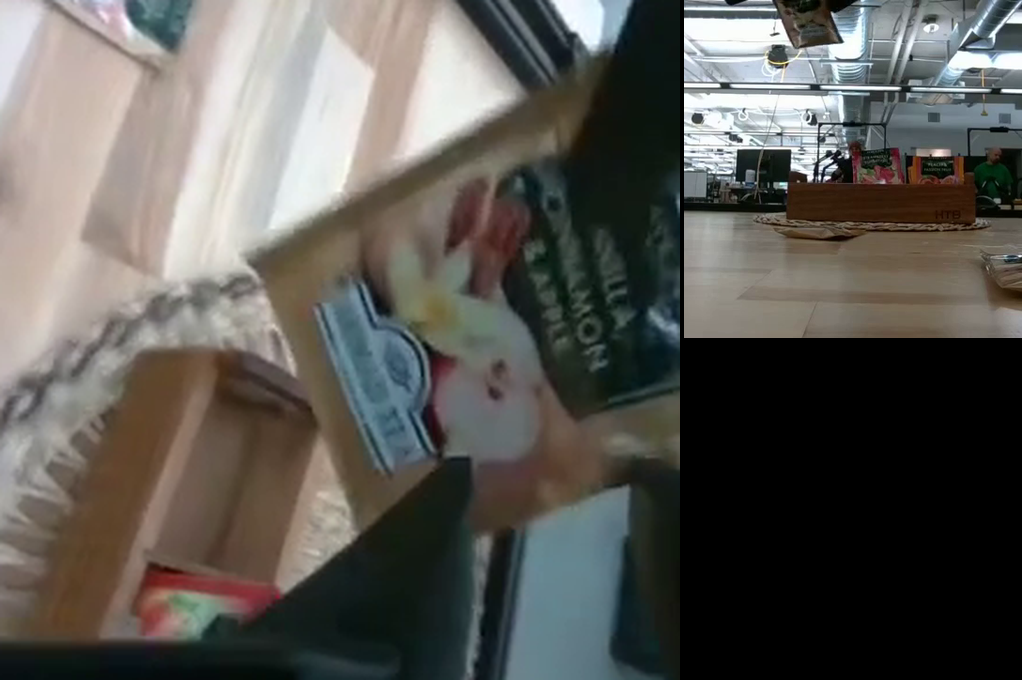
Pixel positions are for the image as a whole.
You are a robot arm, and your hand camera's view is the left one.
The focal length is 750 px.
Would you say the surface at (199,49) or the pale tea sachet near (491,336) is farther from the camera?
The surface at (199,49) is farther.
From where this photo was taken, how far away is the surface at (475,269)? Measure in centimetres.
Approximately 11.9 cm.
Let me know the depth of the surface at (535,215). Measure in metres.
Roughly 0.114 m from the viewpoint.
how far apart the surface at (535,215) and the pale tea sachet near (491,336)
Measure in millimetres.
approx 20 mm
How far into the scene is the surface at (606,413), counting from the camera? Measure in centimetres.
Maybe 10.8 cm.
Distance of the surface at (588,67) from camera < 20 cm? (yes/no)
yes
